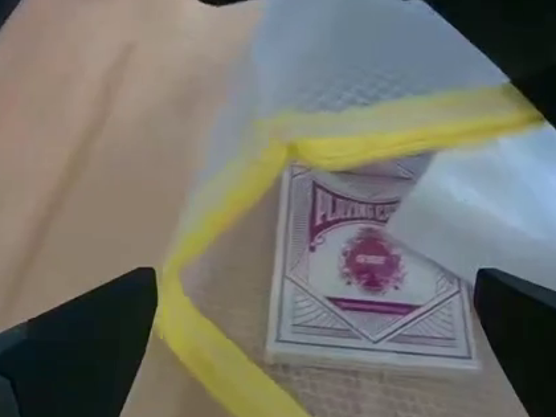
[request] How far is the surface at [502, 327] from me, looking through this camera? Answer in a sentence.
[reply] The depth of the surface at [502, 327] is 9.4 cm.
[request] How far is the surface at [313, 289] from me, looking through this camera? Answer in a sentence.
[reply] The depth of the surface at [313, 289] is 16.8 cm.
[request] How far is the surface at [516, 338] from me, looking through this camera? Answer in a sentence.
[reply] The depth of the surface at [516, 338] is 8.9 cm.
[request] How far is the surface at [483, 233] from me, looking through this camera? Answer in a sentence.
[reply] The depth of the surface at [483, 233] is 17.0 cm.
[request] How far is the surface at [490, 221] from me, looking through this camera? Answer in a sentence.
[reply] The depth of the surface at [490, 221] is 16.9 cm.
[request] How far is the surface at [105, 209] from me, looking through this camera? Answer in a sentence.
[reply] The depth of the surface at [105, 209] is 18.5 cm.
[request] What's the depth to the surface at [65, 33]? Answer in a sentence.
[reply] The distance between the lens and the surface at [65, 33] is 25.2 cm.
